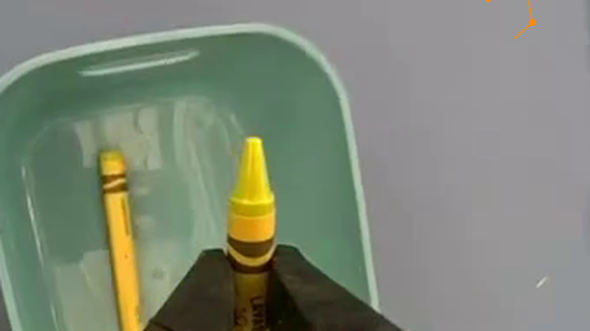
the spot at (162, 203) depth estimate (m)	0.196
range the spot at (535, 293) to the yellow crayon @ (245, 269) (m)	0.220
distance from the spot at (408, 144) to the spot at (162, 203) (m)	0.107
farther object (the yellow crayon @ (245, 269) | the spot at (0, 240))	spot at (0, 240)
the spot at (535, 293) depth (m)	0.278
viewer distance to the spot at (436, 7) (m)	0.249
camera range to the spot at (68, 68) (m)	0.138
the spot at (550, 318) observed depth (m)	0.283
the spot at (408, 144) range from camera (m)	0.245
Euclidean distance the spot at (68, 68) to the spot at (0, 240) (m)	0.050
